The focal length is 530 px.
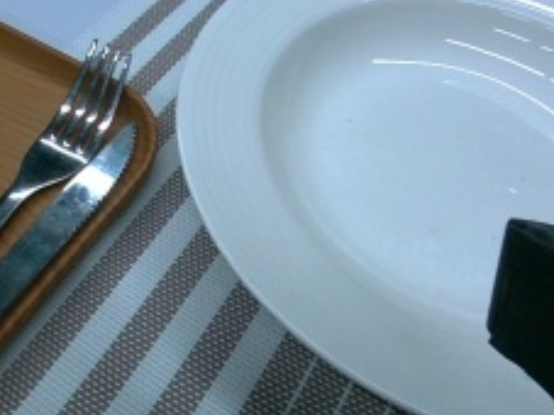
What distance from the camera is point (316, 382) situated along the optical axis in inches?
6.70

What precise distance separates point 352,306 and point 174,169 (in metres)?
0.090

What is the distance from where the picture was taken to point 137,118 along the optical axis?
204mm

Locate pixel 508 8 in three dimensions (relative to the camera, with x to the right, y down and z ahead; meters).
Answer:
(0.097, -0.085, 0.245)

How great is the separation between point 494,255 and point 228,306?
0.094 metres

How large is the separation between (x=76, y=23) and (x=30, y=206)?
10.9 cm

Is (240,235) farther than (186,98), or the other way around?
(186,98)

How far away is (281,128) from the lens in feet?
0.666

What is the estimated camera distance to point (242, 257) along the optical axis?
0.496ft

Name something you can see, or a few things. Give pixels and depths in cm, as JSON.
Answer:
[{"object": "fork", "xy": [59, 145], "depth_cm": 19.7}]

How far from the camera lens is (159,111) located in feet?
0.725

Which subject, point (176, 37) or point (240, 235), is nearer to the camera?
point (240, 235)

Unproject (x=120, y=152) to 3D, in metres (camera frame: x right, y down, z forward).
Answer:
(-0.060, -0.021, 0.197)

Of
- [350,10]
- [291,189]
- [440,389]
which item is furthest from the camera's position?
[350,10]

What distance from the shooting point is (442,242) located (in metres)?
0.199

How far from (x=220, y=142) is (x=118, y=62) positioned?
8.4 centimetres

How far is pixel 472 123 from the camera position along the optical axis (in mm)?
233

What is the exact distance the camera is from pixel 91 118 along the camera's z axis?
0.665ft
